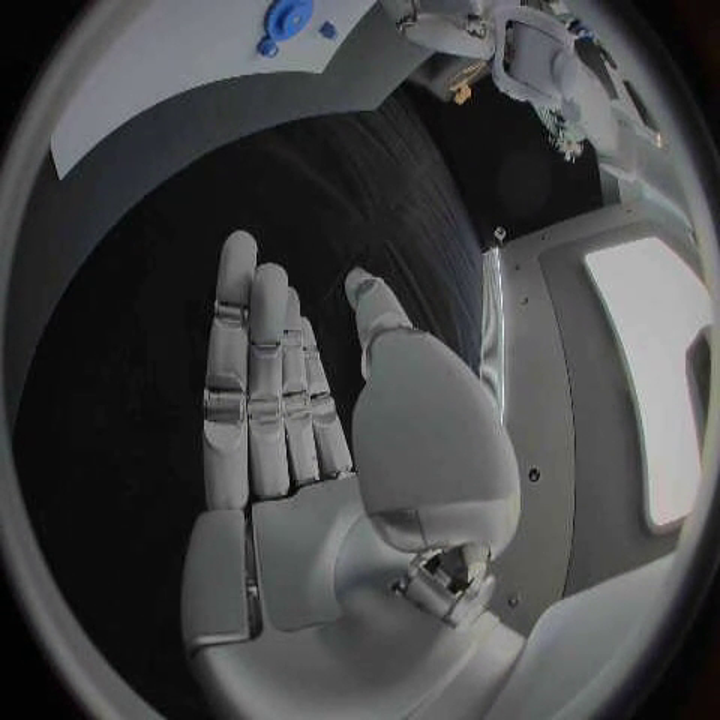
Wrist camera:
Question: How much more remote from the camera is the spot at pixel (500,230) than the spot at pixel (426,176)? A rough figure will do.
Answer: roughly 0.75 m

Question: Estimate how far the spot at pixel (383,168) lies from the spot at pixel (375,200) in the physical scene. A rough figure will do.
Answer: roughly 0.29 m

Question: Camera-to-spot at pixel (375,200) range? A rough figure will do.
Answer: roughly 0.96 m

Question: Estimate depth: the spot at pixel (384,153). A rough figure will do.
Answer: roughly 1.09 m

